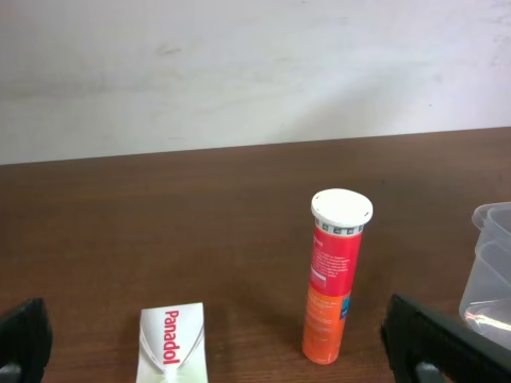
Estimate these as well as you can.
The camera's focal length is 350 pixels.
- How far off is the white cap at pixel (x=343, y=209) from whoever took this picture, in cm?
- 19.8 centimetres
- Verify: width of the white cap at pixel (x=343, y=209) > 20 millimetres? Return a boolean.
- true
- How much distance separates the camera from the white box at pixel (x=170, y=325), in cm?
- 26.2 centimetres
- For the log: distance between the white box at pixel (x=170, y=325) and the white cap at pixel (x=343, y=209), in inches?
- 6.1 inches
